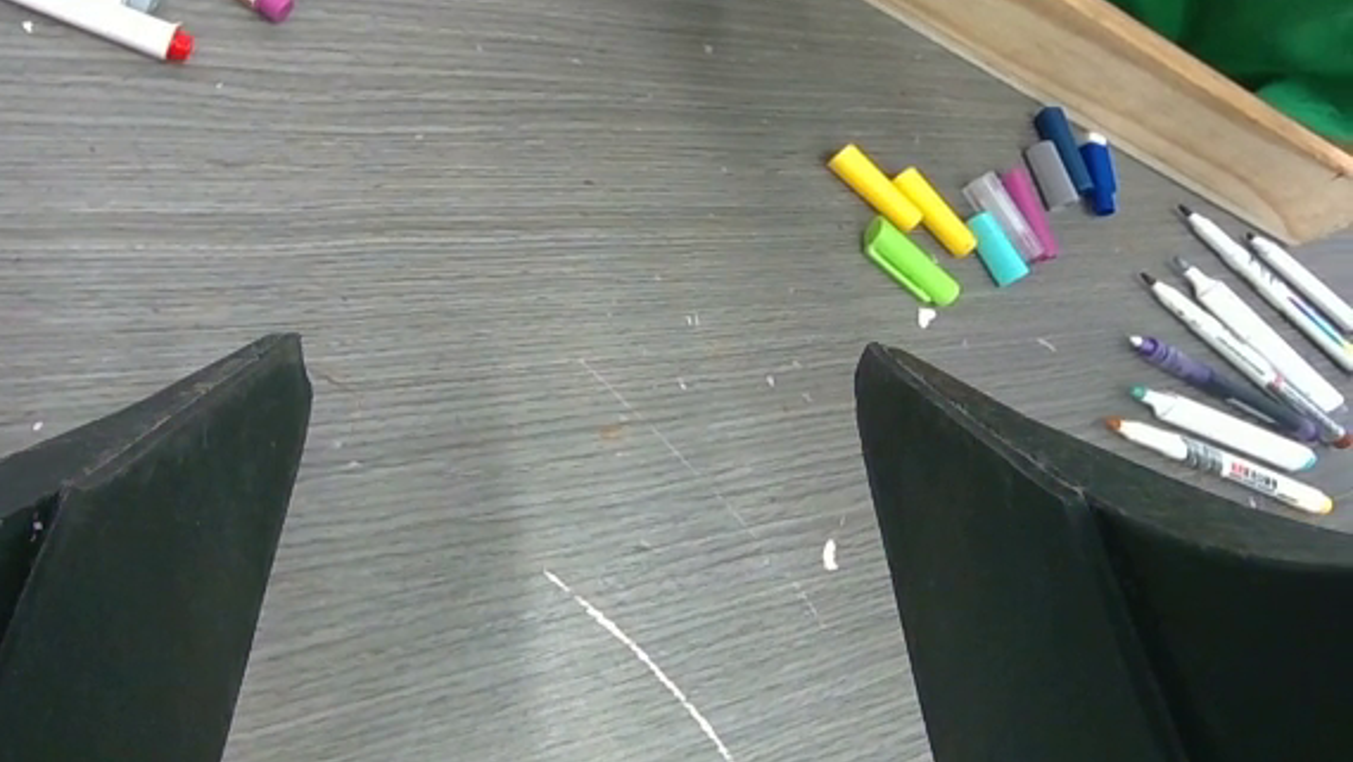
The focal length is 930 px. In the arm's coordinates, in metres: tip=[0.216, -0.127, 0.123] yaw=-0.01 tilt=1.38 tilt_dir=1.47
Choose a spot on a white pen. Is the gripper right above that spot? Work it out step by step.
White pen: pixel (1171, 445)
Spot straight below the gripper: (392, 496)
Offset right in the image ≈ 0.315 m
Offset up in the image ≈ 0.052 m
Image right, in the arm's axes = (cos(yaw), sin(yaw)) = (cos(-0.01), sin(-0.01)) = (1.000, -0.010)
Image up, in the arm's axes = (-sin(yaw), cos(yaw)) = (0.010, 1.000)
Move = offset right × image right + offset up × image up = 0.315 × (1.000, -0.010) + 0.052 × (0.010, 1.000) = (0.316, 0.049) m
Target = tip + move = (0.216, -0.127) + (0.316, 0.049) = (0.532, -0.078) m
Distance to move = √(0.316² + 0.049²) = 0.320 m
Lined up (within 0.02 m)? 0.320 ≥ 0.02, so no
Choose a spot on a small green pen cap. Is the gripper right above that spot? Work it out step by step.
Small green pen cap: pixel (891, 250)
Spot straight below the gripper: (392, 496)
Offset right in the image ≈ 0.174 m
Offset up in the image ≈ 0.107 m
Image right, in the arm's axes = (cos(yaw), sin(yaw)) = (cos(-0.01), sin(-0.01)) = (1.000, -0.010)
Image up, in the arm's axes = (-sin(yaw), cos(yaw)) = (0.010, 1.000)
Move = offset right × image right + offset up × image up = 0.174 × (1.000, -0.010) + 0.107 × (0.010, 1.000) = (0.175, 0.105) m
Target = tip + move = (0.216, -0.127) + (0.175, 0.105) = (0.391, -0.022) m
Distance to move = √(0.175² + 0.105²) = 0.204 m
Lined up (within 0.02 m)? 0.204 ≥ 0.02, so no
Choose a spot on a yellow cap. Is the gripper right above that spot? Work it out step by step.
Yellow cap: pixel (855, 167)
Spot straight below the gripper: (392, 496)
Offset right in the image ≈ 0.161 m
Offset up in the image ≈ 0.139 m
Image right, in the arm's axes = (cos(yaw), sin(yaw)) = (cos(-0.01), sin(-0.01)) = (1.000, -0.010)
Image up, in the arm's axes = (-sin(yaw), cos(yaw)) = (0.010, 1.000)
Move = offset right × image right + offset up × image up = 0.161 × (1.000, -0.010) + 0.139 × (0.010, 1.000) = (0.162, 0.137) m
Target = tip + move = (0.216, -0.127) + (0.162, 0.137) = (0.378, 0.010) m
Distance to move = √(0.162² + 0.137²) = 0.212 m
Lined up (within 0.02 m)? 0.212 ≥ 0.02, so no
